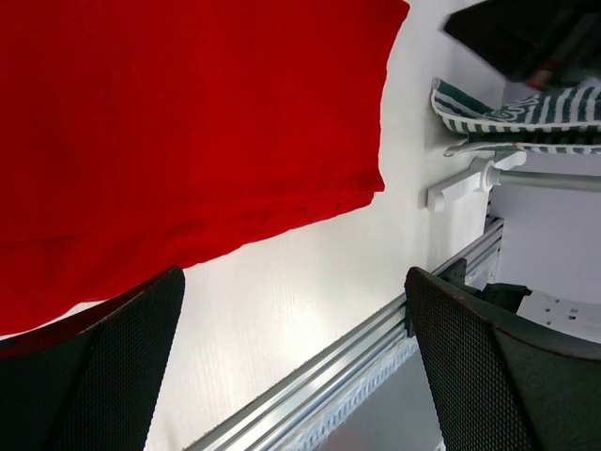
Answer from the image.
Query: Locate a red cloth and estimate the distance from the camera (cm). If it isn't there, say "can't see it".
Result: (188, 123), 22.8 cm
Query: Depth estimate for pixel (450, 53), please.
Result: 48.6 cm
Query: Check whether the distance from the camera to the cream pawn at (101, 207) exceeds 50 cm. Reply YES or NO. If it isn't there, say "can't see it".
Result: can't see it
